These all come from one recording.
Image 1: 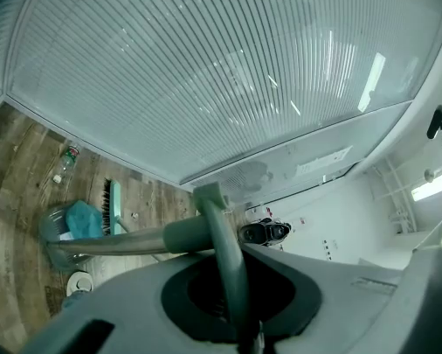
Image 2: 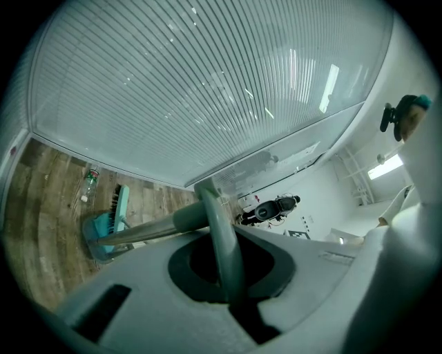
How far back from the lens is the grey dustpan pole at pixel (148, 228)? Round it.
0.1 m
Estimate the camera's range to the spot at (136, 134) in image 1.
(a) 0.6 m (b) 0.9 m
(a)
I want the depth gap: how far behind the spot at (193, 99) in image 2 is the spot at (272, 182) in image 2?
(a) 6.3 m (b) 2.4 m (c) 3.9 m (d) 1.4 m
(b)
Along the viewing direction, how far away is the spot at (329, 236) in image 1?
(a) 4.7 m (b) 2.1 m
(b)
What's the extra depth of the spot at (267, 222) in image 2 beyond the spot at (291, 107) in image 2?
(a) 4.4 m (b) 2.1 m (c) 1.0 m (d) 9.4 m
(b)
